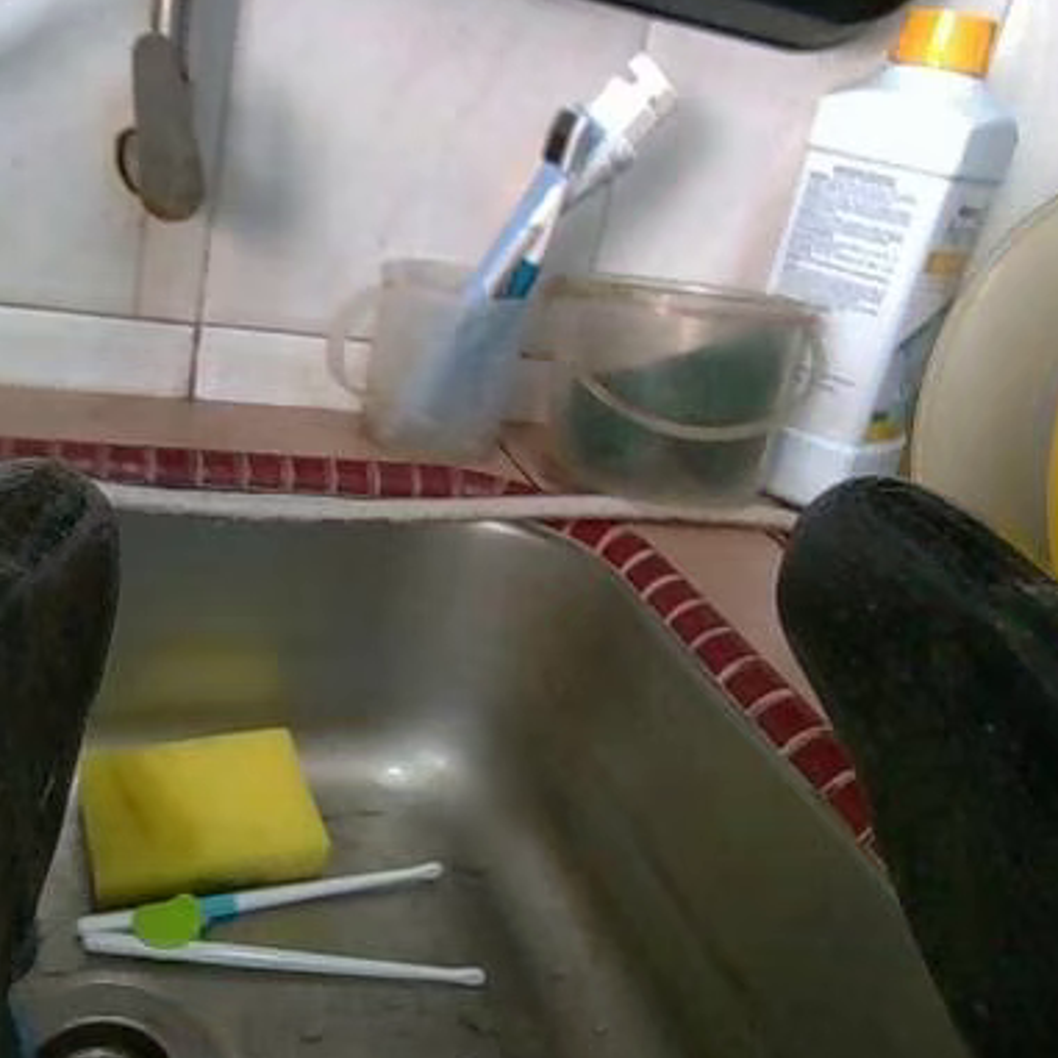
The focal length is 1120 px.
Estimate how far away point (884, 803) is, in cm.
8.6
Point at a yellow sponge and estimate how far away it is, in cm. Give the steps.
Pixel: (204, 809)
Edge pixels: (85, 828), (316, 795)
Span in pixels = sqrt((316 - 85)**2 + (828 - 795)**2) = 233 px
Physical span ~ 9.5 cm
Depth = focal length * physical span / span in pixels = 1120 * 9.5 / 233 = 45.7 cm
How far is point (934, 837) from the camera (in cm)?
7.9
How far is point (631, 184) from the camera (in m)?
0.542
